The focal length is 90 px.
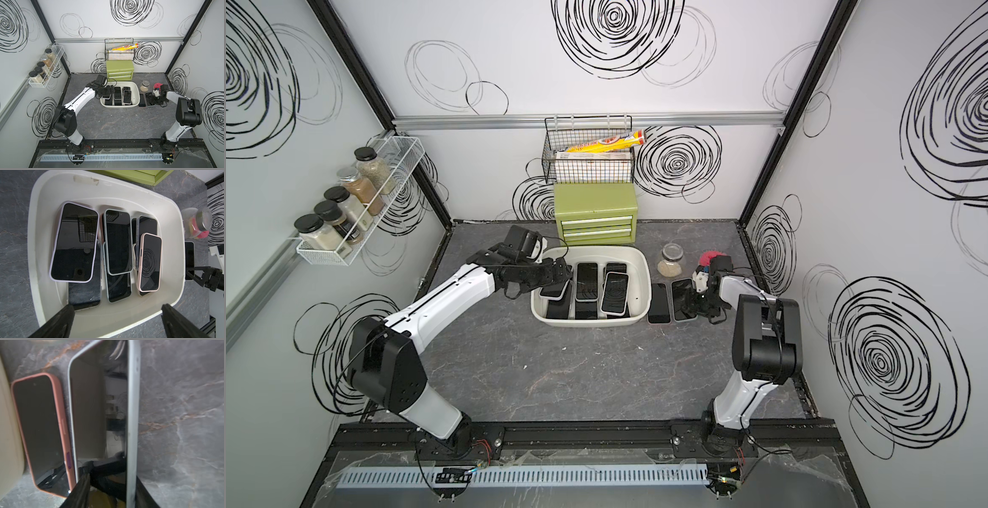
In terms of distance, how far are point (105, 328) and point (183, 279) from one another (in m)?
0.25

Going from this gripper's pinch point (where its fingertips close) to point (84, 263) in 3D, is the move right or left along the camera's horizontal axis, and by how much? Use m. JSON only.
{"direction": "left", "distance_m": 0.061}

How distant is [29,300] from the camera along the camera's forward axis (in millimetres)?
193

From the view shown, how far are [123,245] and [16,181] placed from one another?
0.793 ft

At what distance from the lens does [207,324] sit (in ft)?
1.55

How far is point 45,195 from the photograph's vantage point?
0.15 metres

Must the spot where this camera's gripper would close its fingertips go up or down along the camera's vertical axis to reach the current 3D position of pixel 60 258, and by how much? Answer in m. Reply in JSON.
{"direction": "up", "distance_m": 0.043}

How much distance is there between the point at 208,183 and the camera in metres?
0.50

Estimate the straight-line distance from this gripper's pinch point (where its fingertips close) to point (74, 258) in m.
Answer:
0.13

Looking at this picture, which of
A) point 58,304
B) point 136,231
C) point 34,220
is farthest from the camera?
point 136,231

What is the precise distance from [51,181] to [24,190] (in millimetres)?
93

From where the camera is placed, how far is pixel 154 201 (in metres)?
0.24

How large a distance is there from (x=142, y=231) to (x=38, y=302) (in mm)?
256

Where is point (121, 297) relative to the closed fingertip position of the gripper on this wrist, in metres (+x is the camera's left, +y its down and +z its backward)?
(-0.021, 0.057, -0.153)

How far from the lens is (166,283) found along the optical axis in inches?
11.81

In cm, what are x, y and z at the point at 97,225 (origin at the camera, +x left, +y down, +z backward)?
(3.2, -5.8, -21.2)

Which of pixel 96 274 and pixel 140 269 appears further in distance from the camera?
pixel 140 269

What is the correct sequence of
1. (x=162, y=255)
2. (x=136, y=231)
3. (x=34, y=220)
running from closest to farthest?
(x=34, y=220), (x=136, y=231), (x=162, y=255)

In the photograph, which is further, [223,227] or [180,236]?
[223,227]

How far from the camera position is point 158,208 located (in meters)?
0.27

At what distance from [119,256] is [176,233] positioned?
20.0 cm

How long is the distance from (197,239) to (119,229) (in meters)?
0.45

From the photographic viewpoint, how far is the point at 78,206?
0.20 metres

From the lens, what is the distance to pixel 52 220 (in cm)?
18.4

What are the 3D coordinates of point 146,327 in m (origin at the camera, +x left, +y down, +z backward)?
(-0.116, 0.234, -0.310)

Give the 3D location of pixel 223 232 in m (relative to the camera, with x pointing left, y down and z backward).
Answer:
(-0.603, -0.108, -0.471)

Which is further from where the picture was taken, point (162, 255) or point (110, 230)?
point (162, 255)
